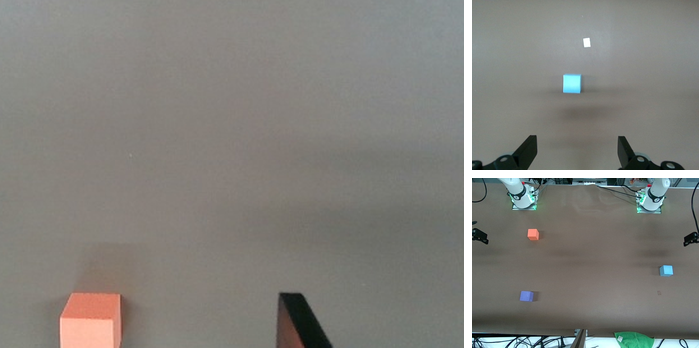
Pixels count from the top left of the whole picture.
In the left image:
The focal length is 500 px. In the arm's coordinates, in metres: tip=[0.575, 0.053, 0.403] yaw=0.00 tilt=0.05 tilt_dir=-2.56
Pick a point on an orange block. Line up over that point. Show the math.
Orange block: pixel (91, 331)
Where the gripper would land: (170, 123)
Gap right in the image: about -0.088 m
Gap up in the image: about -0.223 m
Image right, in the arm's axes = (cos(yaw), sin(yaw)) = (cos(0.00), sin(0.00)) = (1.000, 0.000)
Image up, in the arm's axes = (-sin(yaw), cos(yaw)) = (0.000, 1.000)
Move = gap right * image right + gap up * image up = -0.088 * (1.000, 0.000) + (-0.223) * (0.000, 1.000) = (-0.088, -0.223) m
Goal = tip + move = (0.575, 0.053) + (-0.088, -0.223) = (0.487, -0.170) m
Length of the move = sqrt((-0.088)^2 + (-0.223)^2) = 0.240 m
Lined up already (within 0.02 m)? 0.240 >= 0.02, so no
